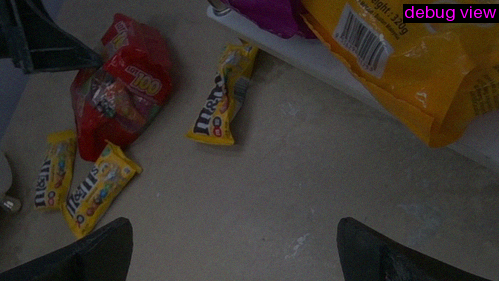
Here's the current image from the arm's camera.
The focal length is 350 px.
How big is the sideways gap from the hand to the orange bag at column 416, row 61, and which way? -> For the orange bag at column 416, row 61: 3.6 in to the right.
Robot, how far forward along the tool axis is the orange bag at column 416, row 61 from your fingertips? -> About 3.2 in.
